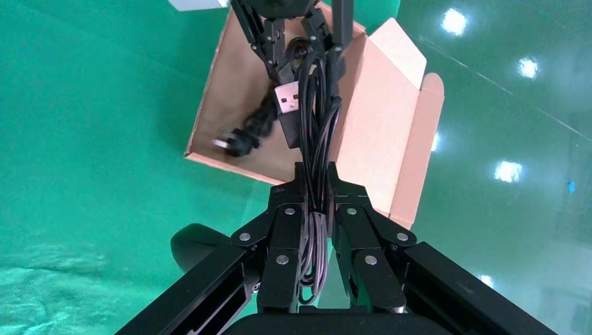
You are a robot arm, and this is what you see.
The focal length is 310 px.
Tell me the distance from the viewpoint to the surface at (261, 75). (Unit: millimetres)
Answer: 414mm
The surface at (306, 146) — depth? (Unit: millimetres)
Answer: 138mm
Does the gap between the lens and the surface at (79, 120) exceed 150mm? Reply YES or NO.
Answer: YES
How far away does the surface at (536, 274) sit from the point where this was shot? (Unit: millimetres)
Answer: 745mm
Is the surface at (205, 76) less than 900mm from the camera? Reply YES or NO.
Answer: YES
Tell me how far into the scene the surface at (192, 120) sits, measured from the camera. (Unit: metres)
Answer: 0.379m
